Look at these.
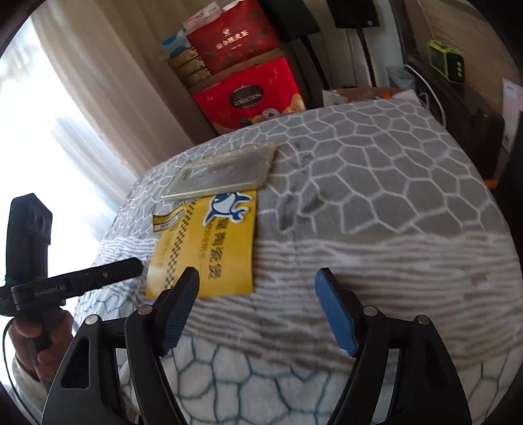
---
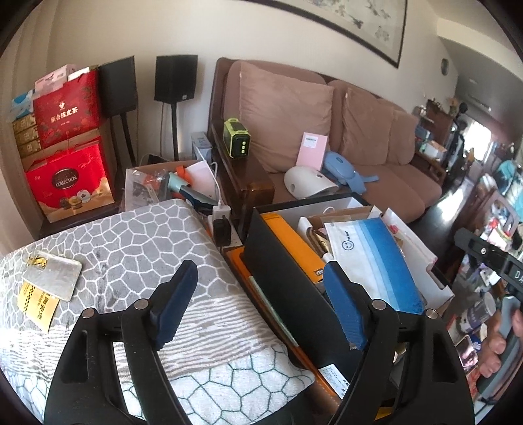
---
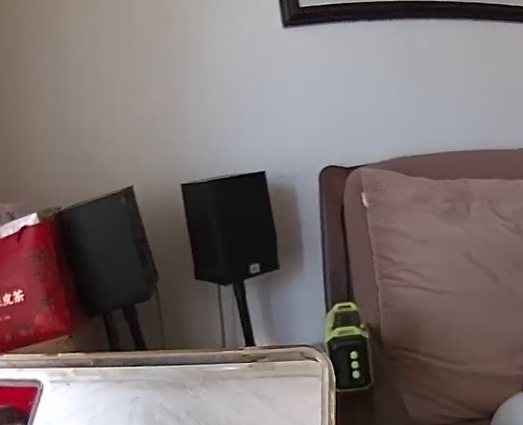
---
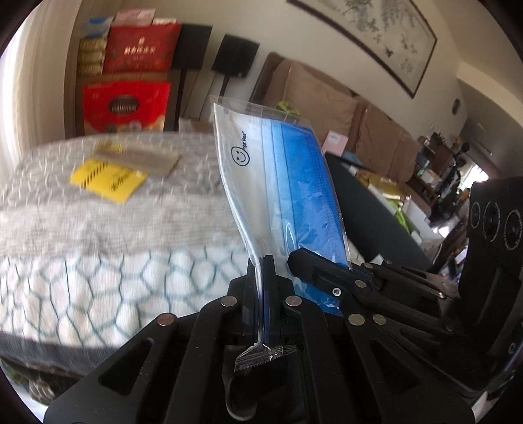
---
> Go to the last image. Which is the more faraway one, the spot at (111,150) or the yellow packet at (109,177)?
the spot at (111,150)
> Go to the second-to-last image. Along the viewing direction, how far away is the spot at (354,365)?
64.1 centimetres
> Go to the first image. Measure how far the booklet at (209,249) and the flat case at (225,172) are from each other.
11.0 centimetres
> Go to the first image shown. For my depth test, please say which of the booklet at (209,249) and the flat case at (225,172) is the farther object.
the flat case
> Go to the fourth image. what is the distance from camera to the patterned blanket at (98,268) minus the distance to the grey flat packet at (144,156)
-14.9 centimetres
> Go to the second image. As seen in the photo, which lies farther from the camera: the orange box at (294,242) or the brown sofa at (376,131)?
the brown sofa
